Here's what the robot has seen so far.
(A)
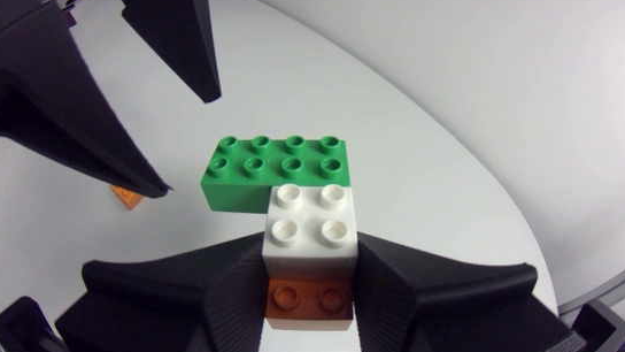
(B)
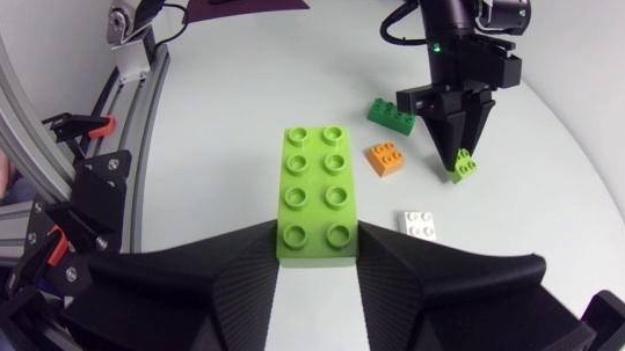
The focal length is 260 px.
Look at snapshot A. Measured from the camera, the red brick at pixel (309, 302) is 3.5 inches away.
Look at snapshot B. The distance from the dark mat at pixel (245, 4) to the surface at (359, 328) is 31.1 inches.
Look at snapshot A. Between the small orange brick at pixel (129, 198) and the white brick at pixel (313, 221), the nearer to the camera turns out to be the white brick.
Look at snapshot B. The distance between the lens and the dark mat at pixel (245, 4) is 24.6 inches.
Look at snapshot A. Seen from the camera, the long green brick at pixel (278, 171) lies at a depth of 4.4 inches.
